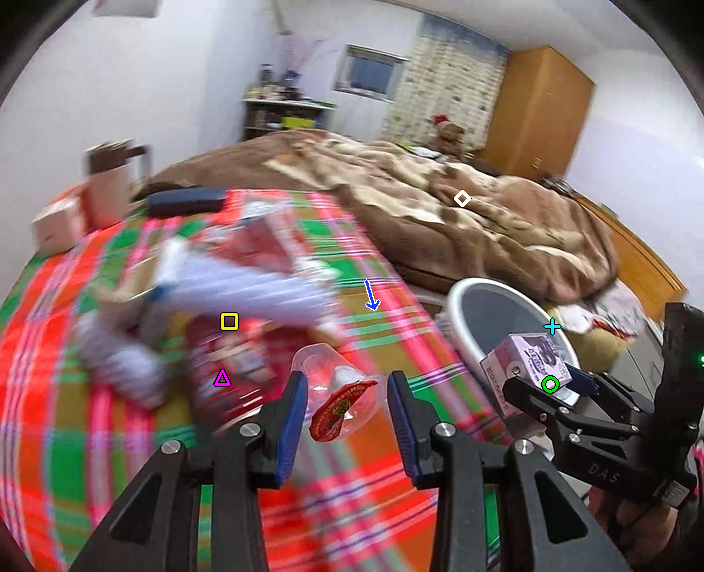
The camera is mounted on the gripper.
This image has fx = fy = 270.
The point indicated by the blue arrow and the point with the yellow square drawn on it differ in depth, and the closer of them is the point with the yellow square drawn on it.
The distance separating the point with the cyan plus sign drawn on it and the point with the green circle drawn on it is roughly 296 millimeters.
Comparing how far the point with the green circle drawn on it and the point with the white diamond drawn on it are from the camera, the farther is the point with the white diamond drawn on it.
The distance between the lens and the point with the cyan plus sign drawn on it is 357 millimeters.
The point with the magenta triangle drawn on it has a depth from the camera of 140 millimeters.
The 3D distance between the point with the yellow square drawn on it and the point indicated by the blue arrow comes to 160 millimeters.
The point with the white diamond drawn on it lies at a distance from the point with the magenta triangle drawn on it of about 1056 millimeters.
